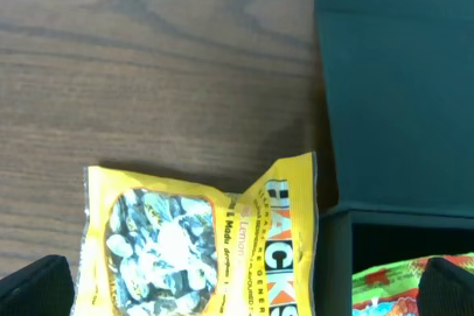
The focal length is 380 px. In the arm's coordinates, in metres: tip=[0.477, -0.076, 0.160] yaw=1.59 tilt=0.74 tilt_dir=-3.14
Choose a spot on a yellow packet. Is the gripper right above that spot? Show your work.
Yellow packet: at (199, 253)
Spot straight below the gripper: (236, 263)
Offset right in the image ≈ -0.023 m
Offset up in the image ≈ 0.005 m
Image right, in the arm's axes = (cos(yaw), sin(yaw)) = (cos(1.59), sin(1.59)) = (-0.019, 1.000)
Image up, in the arm's axes = (-sin(yaw), cos(yaw)) = (-1.000, -0.019)
Move = offset right × image right + offset up × image up = -0.023 × (-0.019, 1.000) + 0.005 × (-1.000, -0.019) = (-0.005, -0.023) m
New position = tip + move = (0.477, -0.076) + (-0.005, -0.023) = (0.472, -0.099) m
Distance to move = √((-0.005)² + (-0.023)²) = 0.024 m
Lined up (within 0.02 m)? 0.024 ≥ 0.02, so no
